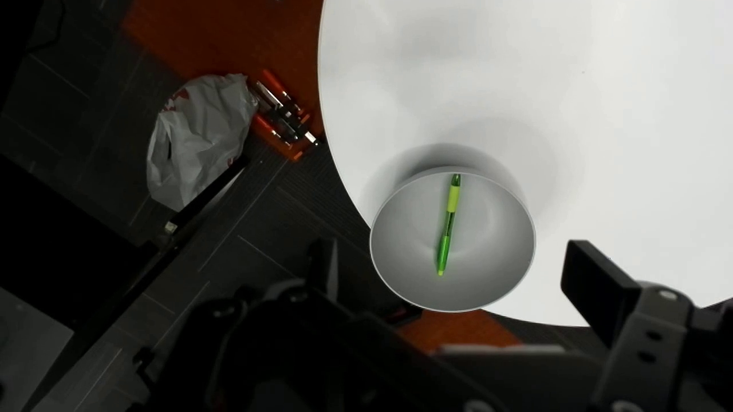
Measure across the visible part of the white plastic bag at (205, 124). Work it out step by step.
True span: about 37.5 cm
Edge pixels: (148, 186), (245, 82)
Span in the image = sqrt((245 - 148)^2 + (186 - 82)^2) = 142 px
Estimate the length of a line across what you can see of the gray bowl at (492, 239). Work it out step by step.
True span: about 16.4 cm
Edge pixels: (411, 302), (493, 181)
Span in the image = sqrt((493 - 411)^2 + (302 - 181)^2) = 146 px
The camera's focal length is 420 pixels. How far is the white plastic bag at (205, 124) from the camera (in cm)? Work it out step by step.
Depth = focal length * true span / span in the image = 420 * 37.5 / 142 = 110.9 cm
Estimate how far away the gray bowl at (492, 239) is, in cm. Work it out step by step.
Depth = focal length * true span / span in the image = 420 * 16.4 / 146 = 47.2 cm
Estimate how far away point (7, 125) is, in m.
1.362
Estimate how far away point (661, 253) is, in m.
0.490
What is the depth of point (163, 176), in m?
1.073
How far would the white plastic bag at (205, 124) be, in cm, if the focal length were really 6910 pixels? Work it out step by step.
Depth = focal length * true span / span in the image = 6910 * 37.5 / 142 = 1824.8 cm
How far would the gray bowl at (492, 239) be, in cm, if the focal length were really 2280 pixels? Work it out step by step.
Depth = focal length * true span / span in the image = 2280 * 16.4 / 146 = 256.1 cm
